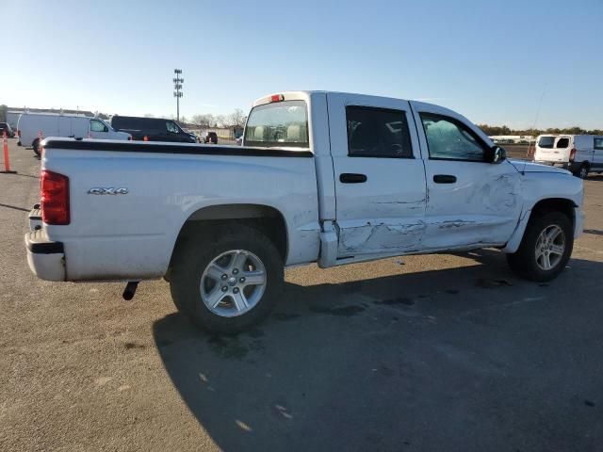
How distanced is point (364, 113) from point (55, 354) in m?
3.27

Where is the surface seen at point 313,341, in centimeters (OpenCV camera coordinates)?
(10, 93, 375)

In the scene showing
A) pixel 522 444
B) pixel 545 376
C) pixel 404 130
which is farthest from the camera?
pixel 404 130

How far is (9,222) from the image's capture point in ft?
25.1

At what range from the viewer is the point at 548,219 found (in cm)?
550

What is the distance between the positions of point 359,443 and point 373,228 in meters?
2.12

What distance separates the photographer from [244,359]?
11.2 feet

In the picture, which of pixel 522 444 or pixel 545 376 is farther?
pixel 545 376

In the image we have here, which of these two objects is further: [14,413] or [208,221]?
[208,221]

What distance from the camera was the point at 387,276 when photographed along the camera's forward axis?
5.61m

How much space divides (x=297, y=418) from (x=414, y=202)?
249cm

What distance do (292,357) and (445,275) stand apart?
9.76ft

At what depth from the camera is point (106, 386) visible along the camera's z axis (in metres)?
3.00

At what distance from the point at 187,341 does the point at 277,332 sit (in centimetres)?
73

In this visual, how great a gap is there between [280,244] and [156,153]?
136 centimetres

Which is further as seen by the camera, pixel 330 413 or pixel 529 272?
pixel 529 272

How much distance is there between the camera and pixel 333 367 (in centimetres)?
332

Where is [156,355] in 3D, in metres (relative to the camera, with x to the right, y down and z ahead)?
(-1.07, 0.96, 3.43)

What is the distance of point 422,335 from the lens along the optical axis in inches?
155

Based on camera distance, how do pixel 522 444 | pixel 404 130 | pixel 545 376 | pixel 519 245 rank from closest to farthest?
pixel 522 444
pixel 545 376
pixel 404 130
pixel 519 245

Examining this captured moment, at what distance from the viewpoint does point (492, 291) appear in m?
5.18

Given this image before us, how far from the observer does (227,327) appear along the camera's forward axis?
376cm

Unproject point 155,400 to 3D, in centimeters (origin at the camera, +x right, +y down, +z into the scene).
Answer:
(-90, 108, 286)
